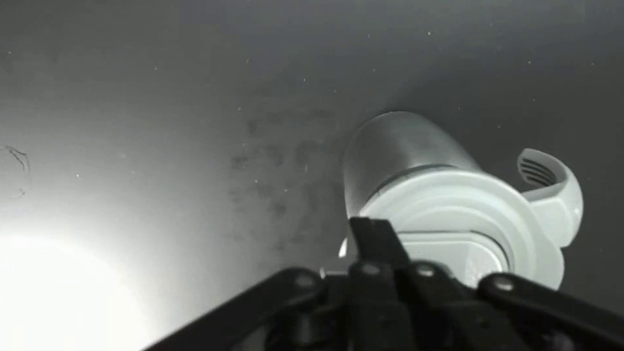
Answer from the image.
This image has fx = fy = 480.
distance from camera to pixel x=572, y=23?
The depth is 40.9 cm.
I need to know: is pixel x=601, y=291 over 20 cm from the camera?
Yes
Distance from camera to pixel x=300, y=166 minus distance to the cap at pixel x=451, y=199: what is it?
The gap is 25.5 cm.
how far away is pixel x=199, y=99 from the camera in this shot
Roughly 44.6 cm from the viewpoint.
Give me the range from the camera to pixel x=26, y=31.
It's 44.3 cm away.
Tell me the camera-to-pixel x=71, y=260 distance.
Its depth is about 49.6 cm.
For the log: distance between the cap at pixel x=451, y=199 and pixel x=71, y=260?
approx 44.1 cm
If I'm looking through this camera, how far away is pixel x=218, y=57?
The camera is 43.5 cm from pixel x=218, y=57.
